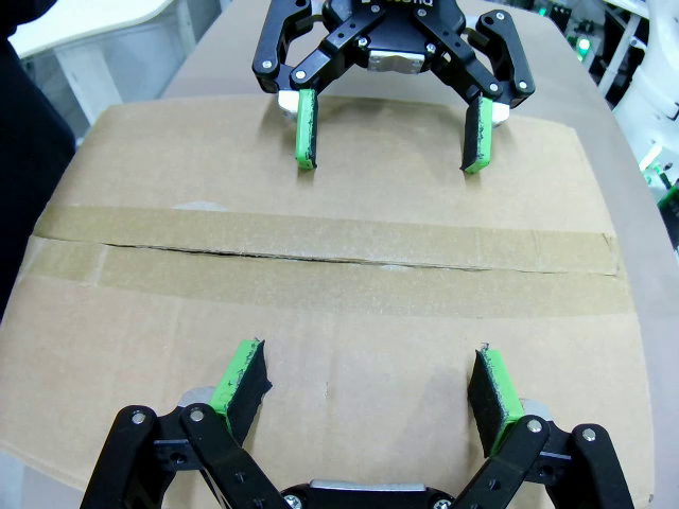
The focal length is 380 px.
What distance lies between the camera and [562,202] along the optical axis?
8.36 inches

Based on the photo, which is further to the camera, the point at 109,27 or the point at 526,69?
the point at 109,27

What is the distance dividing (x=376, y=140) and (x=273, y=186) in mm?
71

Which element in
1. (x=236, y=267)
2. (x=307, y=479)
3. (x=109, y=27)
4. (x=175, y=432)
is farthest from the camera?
(x=109, y=27)

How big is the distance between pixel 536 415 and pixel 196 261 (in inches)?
6.24

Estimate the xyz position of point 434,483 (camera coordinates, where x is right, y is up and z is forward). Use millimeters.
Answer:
(37, -88, 131)

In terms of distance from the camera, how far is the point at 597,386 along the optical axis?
0.15 meters

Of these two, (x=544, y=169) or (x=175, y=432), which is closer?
(x=175, y=432)

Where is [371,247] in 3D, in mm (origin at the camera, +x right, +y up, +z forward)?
(16, 6, 190)

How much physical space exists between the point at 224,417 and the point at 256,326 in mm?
68

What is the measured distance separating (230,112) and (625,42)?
1.91m

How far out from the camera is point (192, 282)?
17.3 cm

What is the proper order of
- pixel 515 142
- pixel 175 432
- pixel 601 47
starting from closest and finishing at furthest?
pixel 175 432
pixel 515 142
pixel 601 47

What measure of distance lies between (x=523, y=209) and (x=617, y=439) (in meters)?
0.14

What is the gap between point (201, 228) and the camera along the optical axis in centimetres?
19.1

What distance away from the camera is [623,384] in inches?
5.97

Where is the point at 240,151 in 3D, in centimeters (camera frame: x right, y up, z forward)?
(-5.9, 6.5, 21.8)

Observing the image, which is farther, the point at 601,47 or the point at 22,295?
the point at 601,47

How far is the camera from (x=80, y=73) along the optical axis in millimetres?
784

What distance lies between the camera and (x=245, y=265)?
179mm

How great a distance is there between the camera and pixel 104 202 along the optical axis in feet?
0.63

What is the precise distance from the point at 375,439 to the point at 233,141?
0.18 metres

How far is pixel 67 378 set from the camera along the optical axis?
14.4 cm
